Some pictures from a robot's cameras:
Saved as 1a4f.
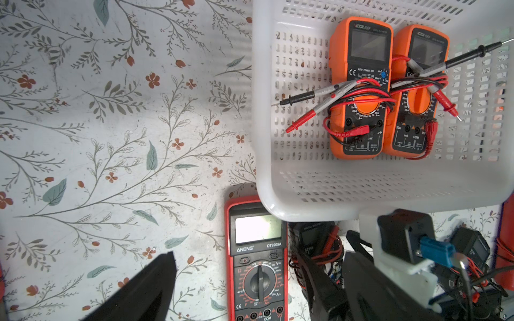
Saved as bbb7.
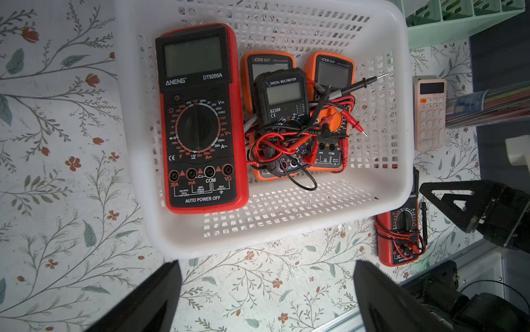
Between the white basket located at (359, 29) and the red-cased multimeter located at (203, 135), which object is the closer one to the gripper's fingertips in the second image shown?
The red-cased multimeter
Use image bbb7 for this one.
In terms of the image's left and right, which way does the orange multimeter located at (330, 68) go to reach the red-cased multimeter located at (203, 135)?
Left
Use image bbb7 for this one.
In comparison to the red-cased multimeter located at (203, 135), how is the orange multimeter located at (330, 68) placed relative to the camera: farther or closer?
Farther
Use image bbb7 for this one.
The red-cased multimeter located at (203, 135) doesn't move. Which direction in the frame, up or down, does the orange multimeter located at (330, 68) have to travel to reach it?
Down
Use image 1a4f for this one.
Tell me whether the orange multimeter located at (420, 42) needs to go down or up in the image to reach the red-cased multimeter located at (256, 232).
Down
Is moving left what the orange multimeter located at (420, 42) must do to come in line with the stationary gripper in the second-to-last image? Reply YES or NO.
YES
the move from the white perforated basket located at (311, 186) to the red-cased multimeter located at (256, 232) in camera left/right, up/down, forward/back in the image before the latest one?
Left by 68 mm; down by 60 mm; forward by 20 mm
